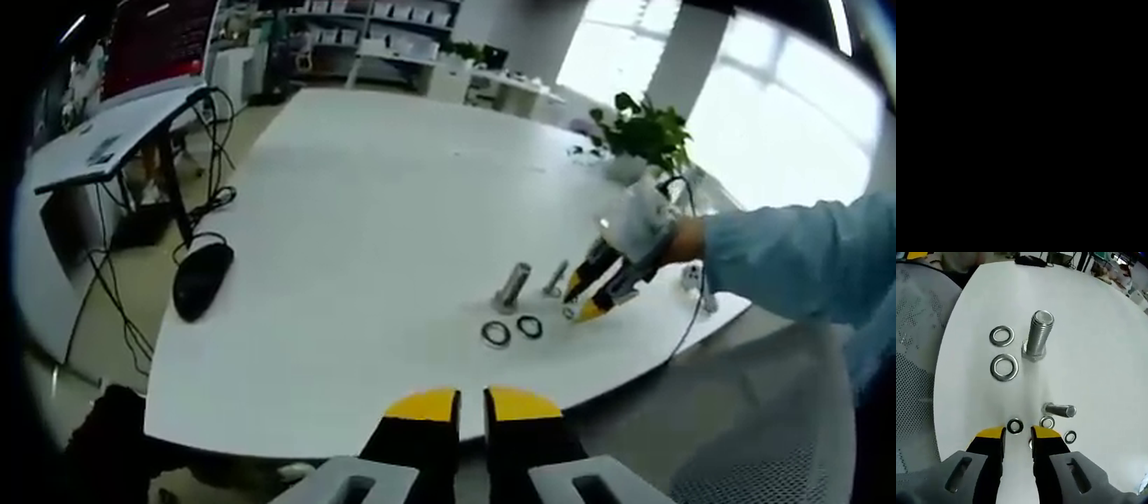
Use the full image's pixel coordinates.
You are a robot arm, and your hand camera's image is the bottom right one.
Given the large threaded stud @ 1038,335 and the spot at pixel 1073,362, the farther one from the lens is the spot at pixel 1073,362.
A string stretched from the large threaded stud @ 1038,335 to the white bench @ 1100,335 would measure 16 centimetres.
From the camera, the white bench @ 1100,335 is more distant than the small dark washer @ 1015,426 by 4 centimetres.
